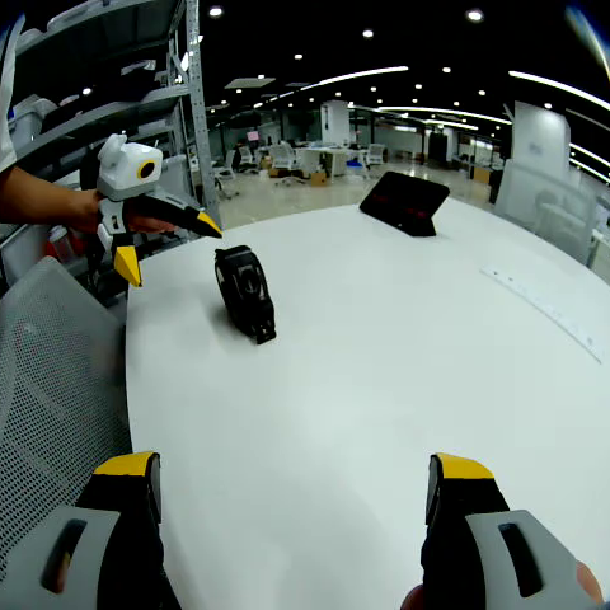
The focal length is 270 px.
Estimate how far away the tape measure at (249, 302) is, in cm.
29.5
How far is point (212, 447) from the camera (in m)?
0.199
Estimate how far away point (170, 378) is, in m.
0.260
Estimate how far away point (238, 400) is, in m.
0.238
